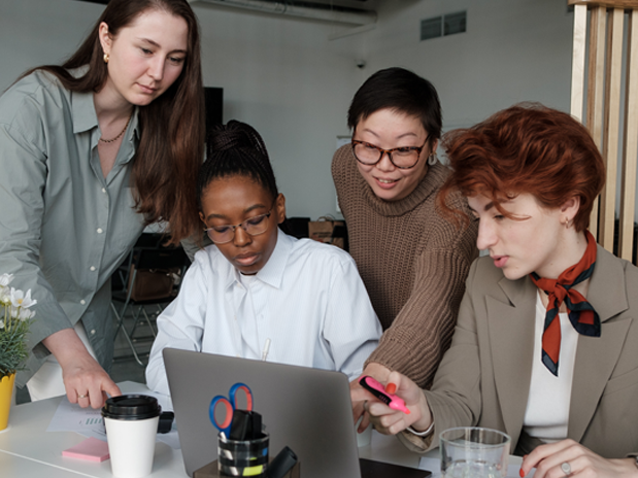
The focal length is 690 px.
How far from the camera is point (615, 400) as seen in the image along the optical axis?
1.40 meters

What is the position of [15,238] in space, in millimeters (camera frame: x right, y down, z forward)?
(-737, -1, 1727)

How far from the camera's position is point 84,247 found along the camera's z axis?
6.70 feet

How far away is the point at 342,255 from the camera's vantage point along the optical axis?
1.89m

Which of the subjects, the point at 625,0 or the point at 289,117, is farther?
the point at 289,117

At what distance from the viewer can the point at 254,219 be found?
5.72 feet

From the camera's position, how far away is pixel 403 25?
10784 millimetres

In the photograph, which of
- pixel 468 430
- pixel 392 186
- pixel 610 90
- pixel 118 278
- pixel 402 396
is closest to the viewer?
pixel 468 430

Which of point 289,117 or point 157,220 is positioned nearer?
point 157,220

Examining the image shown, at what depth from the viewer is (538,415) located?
58.1 inches

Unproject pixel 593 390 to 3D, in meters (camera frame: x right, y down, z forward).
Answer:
(0.56, 0.31, 1.40)

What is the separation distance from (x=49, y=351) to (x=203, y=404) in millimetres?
749

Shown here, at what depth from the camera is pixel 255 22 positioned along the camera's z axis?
10.4 m

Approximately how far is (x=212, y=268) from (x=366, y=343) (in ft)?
1.68

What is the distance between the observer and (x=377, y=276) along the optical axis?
199 centimetres

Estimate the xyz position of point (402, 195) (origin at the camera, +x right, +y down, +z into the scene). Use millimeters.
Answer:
(223, -117, 1848)

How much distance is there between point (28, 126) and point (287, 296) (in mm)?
790

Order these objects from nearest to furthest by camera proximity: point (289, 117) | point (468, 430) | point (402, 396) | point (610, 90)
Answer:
point (468, 430)
point (402, 396)
point (610, 90)
point (289, 117)

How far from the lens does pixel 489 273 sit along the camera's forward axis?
1612mm

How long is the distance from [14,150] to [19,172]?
55mm

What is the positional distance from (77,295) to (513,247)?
50.4 inches

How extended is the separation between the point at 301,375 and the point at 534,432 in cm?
73

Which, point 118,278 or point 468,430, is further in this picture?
point 118,278
